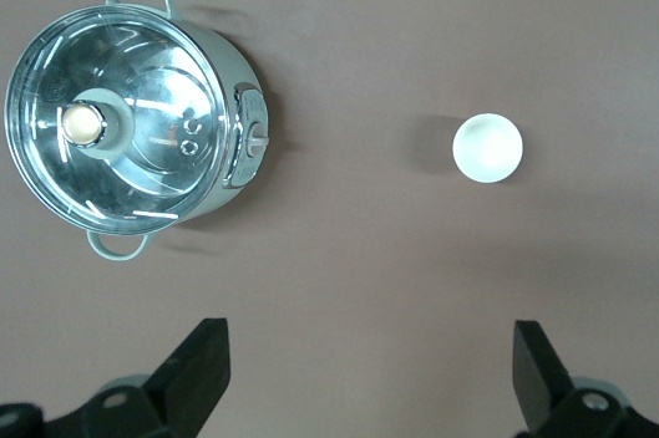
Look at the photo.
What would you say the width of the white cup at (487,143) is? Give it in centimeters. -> Roughly 7.8cm.
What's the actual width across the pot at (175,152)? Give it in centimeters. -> Roughly 26.4cm.
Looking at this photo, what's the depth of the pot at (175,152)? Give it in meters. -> Roughly 0.590m.
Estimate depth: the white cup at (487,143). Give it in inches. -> Roughly 21.8in.
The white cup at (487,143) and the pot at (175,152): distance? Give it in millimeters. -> Roughly 378mm.
